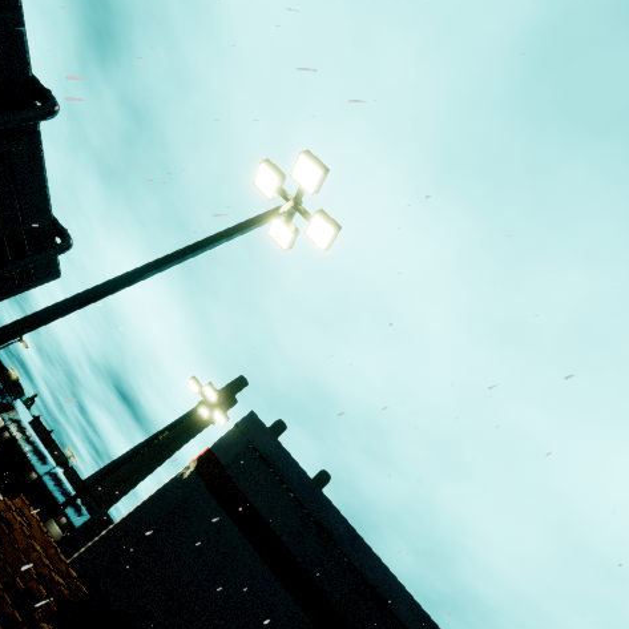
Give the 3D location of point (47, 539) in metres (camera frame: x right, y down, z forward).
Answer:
(-4.52, 3.75, 6.77)

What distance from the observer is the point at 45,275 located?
132ft

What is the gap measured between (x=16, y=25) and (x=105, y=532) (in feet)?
92.6

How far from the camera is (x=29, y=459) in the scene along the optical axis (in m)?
66.4

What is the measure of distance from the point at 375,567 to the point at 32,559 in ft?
44.1

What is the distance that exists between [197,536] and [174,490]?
1.80m

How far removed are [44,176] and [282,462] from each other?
30389 millimetres

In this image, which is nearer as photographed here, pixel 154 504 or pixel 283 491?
pixel 154 504

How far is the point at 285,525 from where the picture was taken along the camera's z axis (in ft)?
53.8

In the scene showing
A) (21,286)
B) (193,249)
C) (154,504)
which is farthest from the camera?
(21,286)

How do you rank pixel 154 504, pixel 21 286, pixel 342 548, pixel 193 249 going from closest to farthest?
pixel 193 249
pixel 154 504
pixel 342 548
pixel 21 286

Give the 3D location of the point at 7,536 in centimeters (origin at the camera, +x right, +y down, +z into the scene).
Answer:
(-510, 364, 659)

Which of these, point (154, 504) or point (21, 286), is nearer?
point (154, 504)

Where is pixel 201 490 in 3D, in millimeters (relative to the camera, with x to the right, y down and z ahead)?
(-4435, 6649, 15881)

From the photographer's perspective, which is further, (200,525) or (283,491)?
(283,491)

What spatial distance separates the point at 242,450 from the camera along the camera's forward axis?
17171 millimetres

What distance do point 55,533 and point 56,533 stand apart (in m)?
0.20

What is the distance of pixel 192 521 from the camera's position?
597 inches

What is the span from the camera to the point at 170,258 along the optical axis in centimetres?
737

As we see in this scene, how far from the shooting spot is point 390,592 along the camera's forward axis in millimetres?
16335

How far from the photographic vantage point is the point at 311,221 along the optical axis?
9441 millimetres

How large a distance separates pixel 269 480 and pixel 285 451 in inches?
52.2

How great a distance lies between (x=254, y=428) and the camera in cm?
1778
